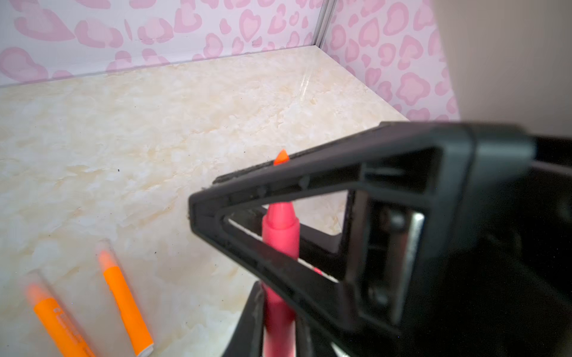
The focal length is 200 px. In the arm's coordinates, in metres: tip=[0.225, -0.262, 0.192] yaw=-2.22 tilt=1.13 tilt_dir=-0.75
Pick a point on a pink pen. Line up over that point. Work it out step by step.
Pink pen: pixel (281, 223)
Where the gripper would land: (276, 293)
Offset right in the image ≈ -0.006 m (as if seen from straight overhead; perspective puts the point's pixel right of the landing spot)
Offset up in the image ≈ 0.015 m
Image right, in the arm's axes = (cos(yaw), sin(yaw)) = (cos(-2.22), sin(-2.22)) = (-0.605, -0.797)
Image up, in the arm's axes = (-sin(yaw), cos(yaw)) = (0.797, -0.605)
Move = offset right × image right + offset up × image up = -0.006 × (-0.605, -0.797) + 0.015 × (0.797, -0.605) = (0.016, -0.004) m
Goal = tip + move = (0.225, -0.262) + (0.016, -0.004) = (0.241, -0.266) m
Distance to move = √(0.016² + (-0.004)²) = 0.016 m
Already lined up (within 0.02 m)? 0.016 < 0.02, so yes
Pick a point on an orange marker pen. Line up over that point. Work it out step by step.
Orange marker pen: pixel (141, 341)
Where the gripper would land: (276, 293)
Offset right in the image ≈ -0.103 m
Offset up in the image ≈ -0.015 m
Image right, in the arm's axes = (cos(yaw), sin(yaw)) = (cos(-2.22), sin(-2.22)) = (-0.605, -0.797)
Image up, in the arm's axes = (-sin(yaw), cos(yaw)) = (0.797, -0.605)
Move = offset right × image right + offset up × image up = -0.103 × (-0.605, -0.797) + (-0.015) × (0.797, -0.605) = (0.050, 0.091) m
Goal = tip + move = (0.225, -0.262) + (0.050, 0.091) = (0.275, -0.171) m
Distance to move = √(0.050² + 0.091²) = 0.104 m
Already lined up (within 0.02 m)? 0.104 ≥ 0.02, so no
